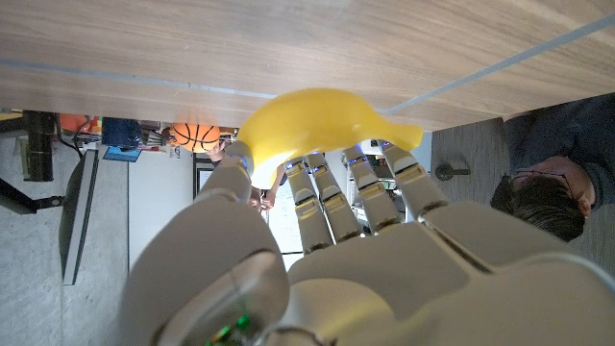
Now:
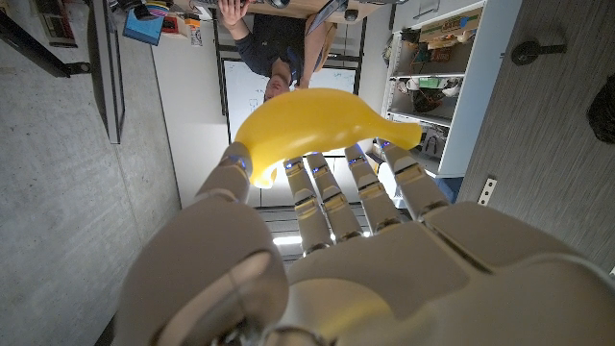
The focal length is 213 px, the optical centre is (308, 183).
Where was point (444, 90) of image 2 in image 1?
[394, 191]
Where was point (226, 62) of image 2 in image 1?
[201, 172]
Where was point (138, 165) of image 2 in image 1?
[85, 283]
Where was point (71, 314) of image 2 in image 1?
out of view
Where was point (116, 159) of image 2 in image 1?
[59, 280]
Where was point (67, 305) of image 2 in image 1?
out of view
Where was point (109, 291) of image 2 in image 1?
out of view
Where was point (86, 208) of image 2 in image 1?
out of view
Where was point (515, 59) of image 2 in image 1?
[439, 176]
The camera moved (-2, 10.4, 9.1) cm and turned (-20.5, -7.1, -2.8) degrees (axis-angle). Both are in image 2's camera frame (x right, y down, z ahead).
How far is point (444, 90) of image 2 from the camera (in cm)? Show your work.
In image 1: (394, 191)
Lens distortion: small, but non-square pixels can throw off triangulation
Estimated depth ≈ 162.1 cm
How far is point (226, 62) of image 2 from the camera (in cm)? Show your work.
In image 1: (201, 172)
Lens distortion: small, but non-square pixels can throw off triangulation
Estimated depth ≈ 174.4 cm
